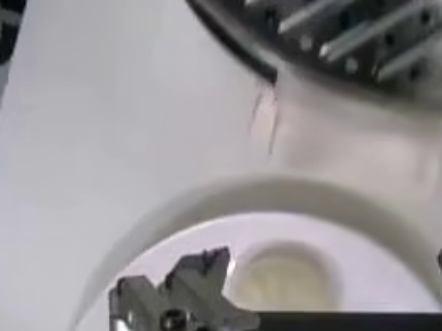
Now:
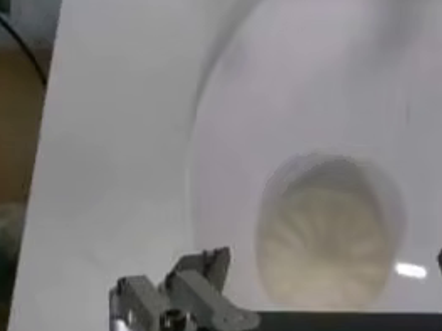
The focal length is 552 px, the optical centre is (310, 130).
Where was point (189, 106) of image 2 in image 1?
out of view
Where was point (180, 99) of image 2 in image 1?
out of view
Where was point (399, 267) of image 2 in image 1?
out of view
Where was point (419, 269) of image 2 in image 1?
out of view
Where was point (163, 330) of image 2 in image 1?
on the gripper
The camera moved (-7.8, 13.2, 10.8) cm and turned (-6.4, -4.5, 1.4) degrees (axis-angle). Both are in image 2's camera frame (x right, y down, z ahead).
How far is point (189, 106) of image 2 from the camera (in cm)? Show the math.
Match in image 1: out of view, so can't triangulate
Depth by eye ~ 34.4 cm
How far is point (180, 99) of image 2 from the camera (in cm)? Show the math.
Match in image 1: out of view, so can't triangulate
Depth by eye ~ 34.4 cm
